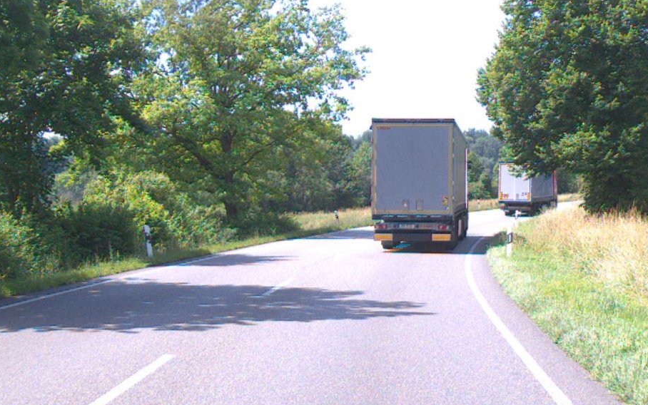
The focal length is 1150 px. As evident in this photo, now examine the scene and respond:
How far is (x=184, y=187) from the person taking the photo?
48717 millimetres

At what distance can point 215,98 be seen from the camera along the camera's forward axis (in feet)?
160

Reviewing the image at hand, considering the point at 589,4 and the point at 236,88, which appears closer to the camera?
the point at 589,4

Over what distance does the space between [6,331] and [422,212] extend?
21.5 m

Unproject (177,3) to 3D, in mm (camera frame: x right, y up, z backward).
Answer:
(-6503, 8425, -51751)

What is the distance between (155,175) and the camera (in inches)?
1722

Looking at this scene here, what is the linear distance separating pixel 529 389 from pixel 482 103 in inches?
1590

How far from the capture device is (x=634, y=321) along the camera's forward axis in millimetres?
13710

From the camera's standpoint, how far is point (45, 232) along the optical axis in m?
29.5

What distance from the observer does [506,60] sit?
45.5 m

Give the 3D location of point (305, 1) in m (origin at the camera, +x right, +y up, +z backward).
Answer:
(-0.87, 8.95, -53.77)

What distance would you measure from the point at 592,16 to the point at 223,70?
1539 centimetres

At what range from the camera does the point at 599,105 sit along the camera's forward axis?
42.4 m

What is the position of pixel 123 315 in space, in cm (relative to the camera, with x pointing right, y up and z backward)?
(-277, -150, -1616)

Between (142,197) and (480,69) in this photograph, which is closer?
(142,197)

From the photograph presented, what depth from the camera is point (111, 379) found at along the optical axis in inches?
407

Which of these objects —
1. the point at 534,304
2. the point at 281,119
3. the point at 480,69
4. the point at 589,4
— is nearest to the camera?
the point at 534,304

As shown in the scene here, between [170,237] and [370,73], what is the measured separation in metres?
17.0

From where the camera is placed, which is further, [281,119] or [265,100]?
[281,119]

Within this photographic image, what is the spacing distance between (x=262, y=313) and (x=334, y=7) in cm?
3576

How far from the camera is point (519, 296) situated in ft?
61.0

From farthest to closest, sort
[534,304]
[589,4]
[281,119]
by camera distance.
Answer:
[281,119]
[589,4]
[534,304]

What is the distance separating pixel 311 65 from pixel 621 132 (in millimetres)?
14858
